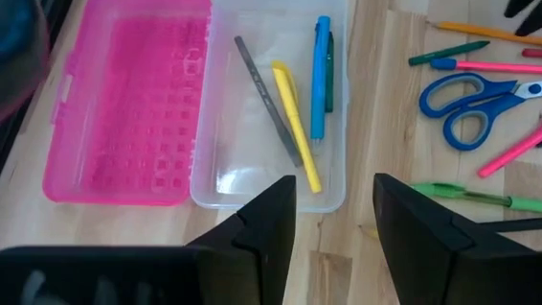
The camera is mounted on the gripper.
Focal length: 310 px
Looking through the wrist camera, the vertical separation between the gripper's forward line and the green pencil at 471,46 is 33mm up.
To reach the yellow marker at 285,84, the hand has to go left.
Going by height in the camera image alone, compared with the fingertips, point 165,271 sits lower.
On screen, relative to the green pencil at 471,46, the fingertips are lower.
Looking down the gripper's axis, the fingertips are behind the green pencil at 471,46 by 238mm.
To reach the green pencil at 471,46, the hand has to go right.
